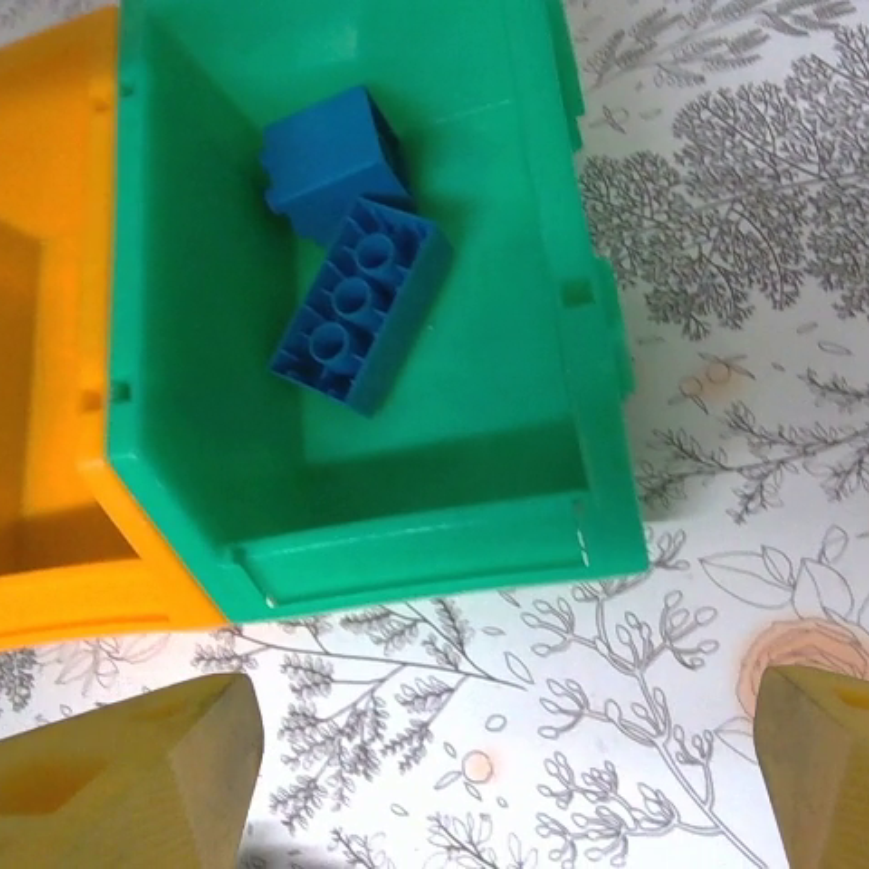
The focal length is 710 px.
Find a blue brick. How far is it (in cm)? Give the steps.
Position in the image: (355, 326)
Opposite edges: (321, 392), (413, 216)
Apparent span = √((413 - 321)² + (392 - 216)²) = 199 px
True span ≈ 6.2 cm
Depth = focal length · true span / apparent span = 710 · 6.2 / 199 = 22.1 cm
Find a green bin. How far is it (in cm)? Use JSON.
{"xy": [299, 506], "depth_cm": 23.0}
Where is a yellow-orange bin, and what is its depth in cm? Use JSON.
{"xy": [29, 529], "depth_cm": 26.3}
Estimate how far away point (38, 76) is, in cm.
21.3
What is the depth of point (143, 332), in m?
0.173
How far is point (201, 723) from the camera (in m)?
0.077
